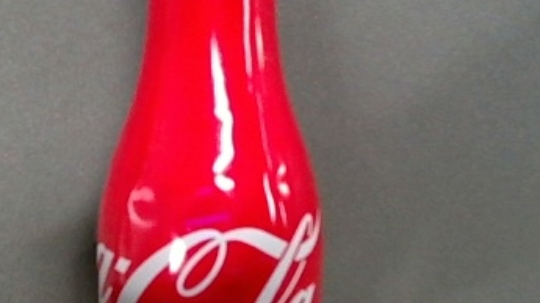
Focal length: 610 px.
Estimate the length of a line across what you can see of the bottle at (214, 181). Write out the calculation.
Actual size ~ 4.3 cm
Edges: (107, 181), (313, 181)
Apparent size = 313 - 107 = 206 px
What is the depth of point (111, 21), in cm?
15.4
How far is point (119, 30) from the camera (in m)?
0.155
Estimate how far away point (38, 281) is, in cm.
16.4
